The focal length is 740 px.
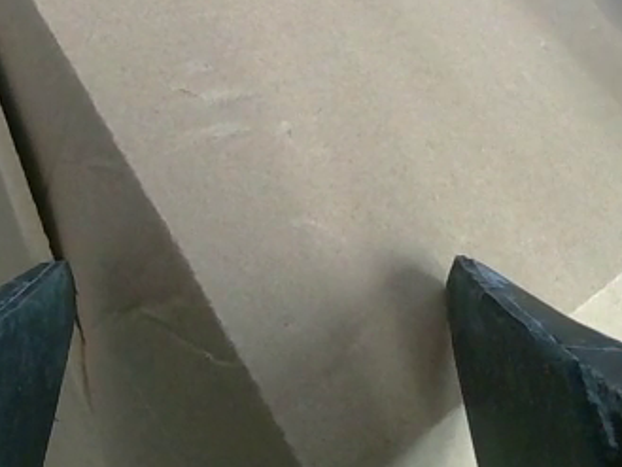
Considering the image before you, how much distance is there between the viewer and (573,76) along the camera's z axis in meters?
0.216

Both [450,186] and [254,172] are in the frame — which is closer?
[254,172]

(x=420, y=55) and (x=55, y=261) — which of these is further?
(x=420, y=55)

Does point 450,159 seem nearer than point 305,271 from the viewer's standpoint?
No

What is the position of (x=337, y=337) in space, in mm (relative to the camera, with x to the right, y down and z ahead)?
(5, 19, 136)

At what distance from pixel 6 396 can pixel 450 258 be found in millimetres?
92

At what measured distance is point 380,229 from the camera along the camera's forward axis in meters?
0.152

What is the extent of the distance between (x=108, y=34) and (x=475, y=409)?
0.097 meters

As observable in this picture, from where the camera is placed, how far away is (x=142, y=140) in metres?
0.133

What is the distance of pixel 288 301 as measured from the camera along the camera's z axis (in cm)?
13.4

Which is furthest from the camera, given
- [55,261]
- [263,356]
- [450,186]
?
[450,186]

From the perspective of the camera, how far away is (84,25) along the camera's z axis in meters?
0.138

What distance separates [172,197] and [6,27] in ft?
0.172

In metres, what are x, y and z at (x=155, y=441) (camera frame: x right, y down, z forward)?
(-0.031, 0.041, 0.147)

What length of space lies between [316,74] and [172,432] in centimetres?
8.1

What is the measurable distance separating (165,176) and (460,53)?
9.7 cm

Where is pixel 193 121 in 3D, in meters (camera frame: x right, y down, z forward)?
(-0.023, -0.022, 0.141)

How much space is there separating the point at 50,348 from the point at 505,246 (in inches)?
3.90

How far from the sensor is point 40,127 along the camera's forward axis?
0.145 metres

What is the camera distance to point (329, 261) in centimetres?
14.2

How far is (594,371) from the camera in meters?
0.092

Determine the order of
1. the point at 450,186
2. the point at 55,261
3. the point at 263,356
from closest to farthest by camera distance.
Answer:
the point at 263,356 < the point at 55,261 < the point at 450,186

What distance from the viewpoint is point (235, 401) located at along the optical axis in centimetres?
12.8
